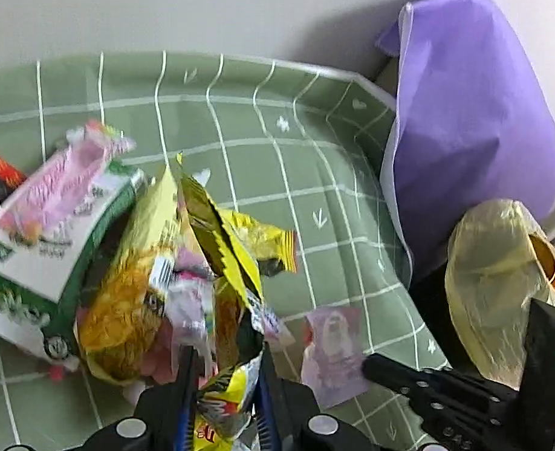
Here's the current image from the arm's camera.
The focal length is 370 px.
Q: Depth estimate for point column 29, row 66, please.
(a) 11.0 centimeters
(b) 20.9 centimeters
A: (b) 20.9 centimeters
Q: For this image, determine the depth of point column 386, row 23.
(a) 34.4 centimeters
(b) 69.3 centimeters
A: (a) 34.4 centimeters
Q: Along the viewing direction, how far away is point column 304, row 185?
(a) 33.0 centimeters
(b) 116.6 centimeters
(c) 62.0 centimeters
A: (a) 33.0 centimeters
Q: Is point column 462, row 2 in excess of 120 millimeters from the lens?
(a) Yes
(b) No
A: (a) Yes
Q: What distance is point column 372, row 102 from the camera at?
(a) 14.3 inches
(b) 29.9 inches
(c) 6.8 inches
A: (a) 14.3 inches
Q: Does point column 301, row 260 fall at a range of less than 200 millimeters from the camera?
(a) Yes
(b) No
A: (b) No
